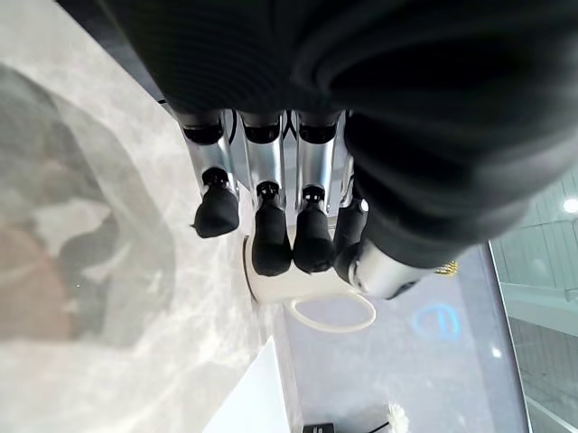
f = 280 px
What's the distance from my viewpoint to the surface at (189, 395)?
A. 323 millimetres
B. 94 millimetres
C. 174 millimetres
C.

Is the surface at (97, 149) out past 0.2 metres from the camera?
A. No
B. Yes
A.

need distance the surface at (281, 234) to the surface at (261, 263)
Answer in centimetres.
1.8 centimetres

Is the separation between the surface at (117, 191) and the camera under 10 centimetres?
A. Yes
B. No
B.

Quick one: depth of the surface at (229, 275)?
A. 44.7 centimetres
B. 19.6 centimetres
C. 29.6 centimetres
C.

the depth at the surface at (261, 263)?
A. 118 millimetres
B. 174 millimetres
A.

